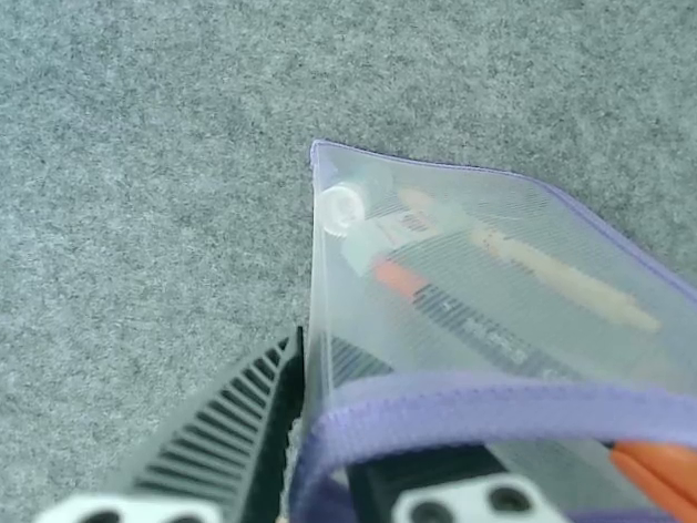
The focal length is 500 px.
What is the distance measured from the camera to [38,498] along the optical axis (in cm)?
25.1

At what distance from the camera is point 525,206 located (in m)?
0.263

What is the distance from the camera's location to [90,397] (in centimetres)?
25.7

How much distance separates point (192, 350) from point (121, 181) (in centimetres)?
9.8

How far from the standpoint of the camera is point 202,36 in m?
0.276

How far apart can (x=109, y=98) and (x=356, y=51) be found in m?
0.137

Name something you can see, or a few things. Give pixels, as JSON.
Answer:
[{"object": "clear pouch", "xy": [491, 263]}]

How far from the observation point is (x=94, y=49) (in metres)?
0.271

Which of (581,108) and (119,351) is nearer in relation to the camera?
(119,351)

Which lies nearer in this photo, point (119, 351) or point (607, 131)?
point (119, 351)

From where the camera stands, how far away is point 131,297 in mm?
263

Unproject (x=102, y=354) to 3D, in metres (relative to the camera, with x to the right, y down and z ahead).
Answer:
(-0.127, 0.048, 0.259)

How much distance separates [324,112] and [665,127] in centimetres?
19.7

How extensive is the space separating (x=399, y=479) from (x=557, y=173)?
0.805ft

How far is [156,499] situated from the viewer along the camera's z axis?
3.00 inches

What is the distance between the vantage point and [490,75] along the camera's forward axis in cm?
28.6

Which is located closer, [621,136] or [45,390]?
[45,390]

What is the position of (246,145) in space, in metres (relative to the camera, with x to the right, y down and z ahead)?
(-0.056, -0.063, 0.273)
